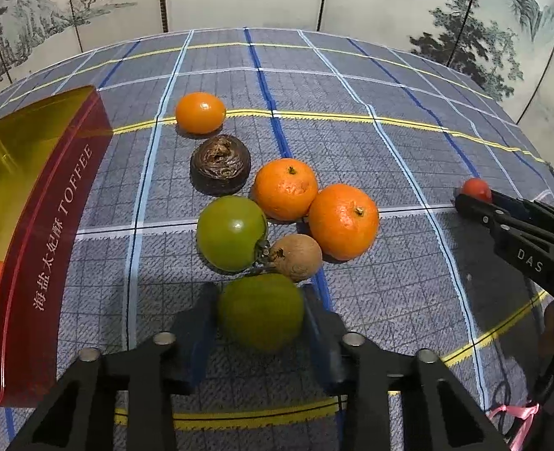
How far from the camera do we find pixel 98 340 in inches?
3.98

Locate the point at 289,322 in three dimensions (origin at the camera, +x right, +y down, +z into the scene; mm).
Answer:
(6, 38, 96)

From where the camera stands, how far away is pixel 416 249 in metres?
0.15

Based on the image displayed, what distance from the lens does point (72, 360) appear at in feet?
0.30

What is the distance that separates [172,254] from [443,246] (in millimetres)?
183

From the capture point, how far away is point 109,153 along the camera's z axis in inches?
6.76

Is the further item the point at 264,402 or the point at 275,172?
the point at 275,172

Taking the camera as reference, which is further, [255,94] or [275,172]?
[255,94]

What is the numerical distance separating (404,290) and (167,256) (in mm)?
140

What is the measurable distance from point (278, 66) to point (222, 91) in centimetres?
9.9

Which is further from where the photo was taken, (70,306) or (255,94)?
(255,94)

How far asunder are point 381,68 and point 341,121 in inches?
8.56

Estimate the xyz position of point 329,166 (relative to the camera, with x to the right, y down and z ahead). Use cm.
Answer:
(4.0, -4.4, 18.5)

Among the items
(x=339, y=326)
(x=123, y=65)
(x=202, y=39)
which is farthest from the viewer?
(x=202, y=39)

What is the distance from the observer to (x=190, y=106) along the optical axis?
6.55 inches

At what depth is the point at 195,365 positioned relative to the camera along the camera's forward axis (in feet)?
0.22

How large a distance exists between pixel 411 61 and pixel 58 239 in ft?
2.05

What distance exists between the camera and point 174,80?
24.2cm

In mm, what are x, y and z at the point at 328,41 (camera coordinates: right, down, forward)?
(102, -336, 377)

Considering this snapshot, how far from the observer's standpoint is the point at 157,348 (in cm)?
6.8

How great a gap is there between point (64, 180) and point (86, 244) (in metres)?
0.04

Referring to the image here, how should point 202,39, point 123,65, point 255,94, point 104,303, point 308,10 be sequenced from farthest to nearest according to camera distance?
point 308,10 > point 202,39 > point 123,65 > point 255,94 > point 104,303

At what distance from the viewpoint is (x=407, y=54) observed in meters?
0.44
